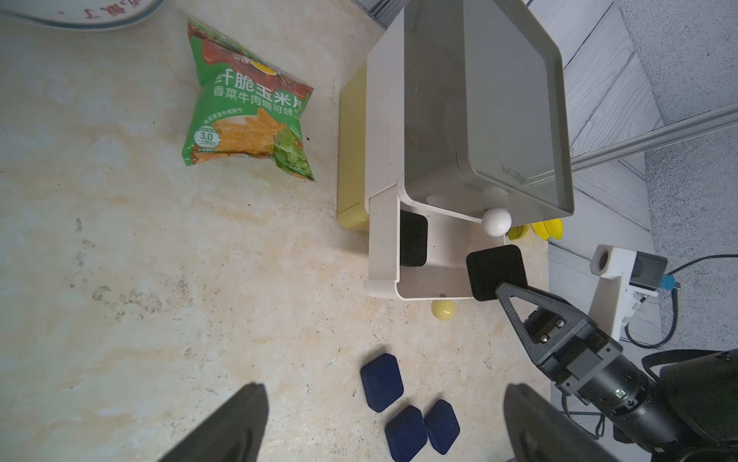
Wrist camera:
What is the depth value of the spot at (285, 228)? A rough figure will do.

Around 12 in

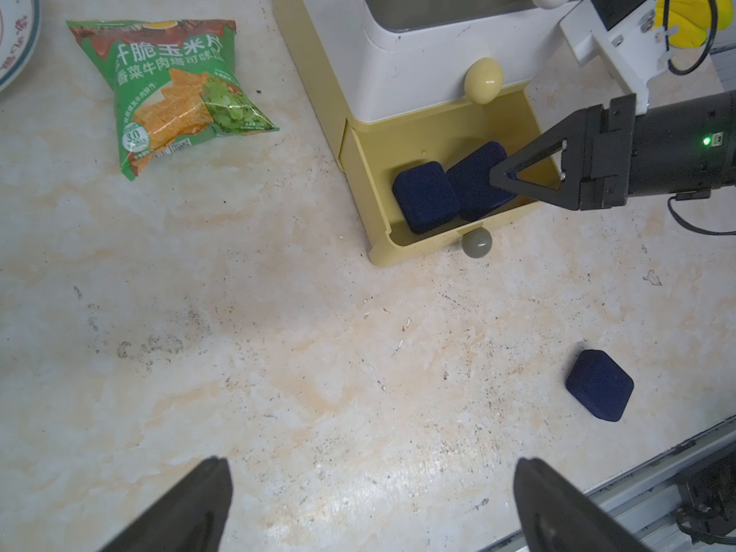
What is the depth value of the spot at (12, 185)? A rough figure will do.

Around 10 in

